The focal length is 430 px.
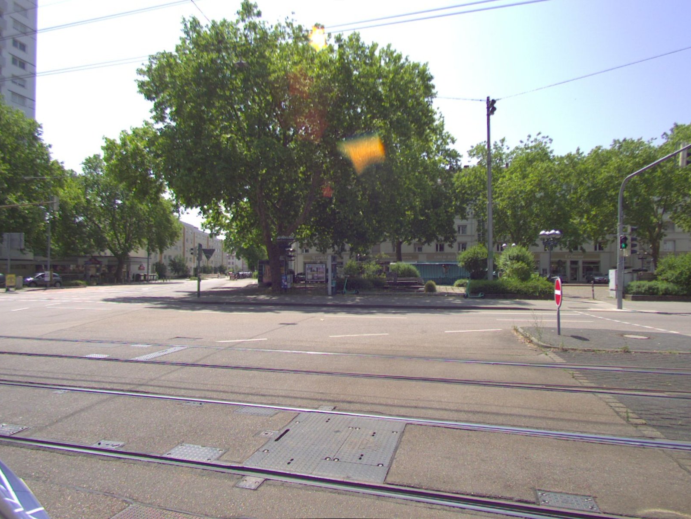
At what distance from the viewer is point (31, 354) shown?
764 centimetres

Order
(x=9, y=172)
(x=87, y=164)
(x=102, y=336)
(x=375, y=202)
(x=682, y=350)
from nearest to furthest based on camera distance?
(x=682, y=350) < (x=102, y=336) < (x=375, y=202) < (x=9, y=172) < (x=87, y=164)

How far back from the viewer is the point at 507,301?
21.4 m

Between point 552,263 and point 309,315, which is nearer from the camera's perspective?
point 309,315

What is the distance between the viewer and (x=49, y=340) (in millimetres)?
9227

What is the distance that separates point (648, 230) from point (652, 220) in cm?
283

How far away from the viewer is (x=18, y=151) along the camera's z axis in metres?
46.3

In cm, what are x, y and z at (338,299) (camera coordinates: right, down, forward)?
(-35, 207, 2306)

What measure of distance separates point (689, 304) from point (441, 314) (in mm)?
12792

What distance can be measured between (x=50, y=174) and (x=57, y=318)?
39524mm

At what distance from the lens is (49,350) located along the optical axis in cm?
785

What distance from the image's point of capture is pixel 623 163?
48.5 m

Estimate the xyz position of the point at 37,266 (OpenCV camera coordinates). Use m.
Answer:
(-48.54, 1.01, 67.50)

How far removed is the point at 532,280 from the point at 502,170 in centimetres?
3554

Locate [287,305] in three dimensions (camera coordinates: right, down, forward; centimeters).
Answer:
(-284, 221, 2122)

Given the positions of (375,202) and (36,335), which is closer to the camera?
(36,335)

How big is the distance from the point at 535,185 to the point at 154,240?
173ft

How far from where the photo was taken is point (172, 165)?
24071mm

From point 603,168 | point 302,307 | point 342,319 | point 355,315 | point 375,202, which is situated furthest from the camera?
point 603,168

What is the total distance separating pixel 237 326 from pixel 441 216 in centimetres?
4420

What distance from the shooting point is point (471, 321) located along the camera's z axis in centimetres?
1330

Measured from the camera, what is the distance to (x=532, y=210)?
46.4 metres

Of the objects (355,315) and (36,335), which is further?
(355,315)
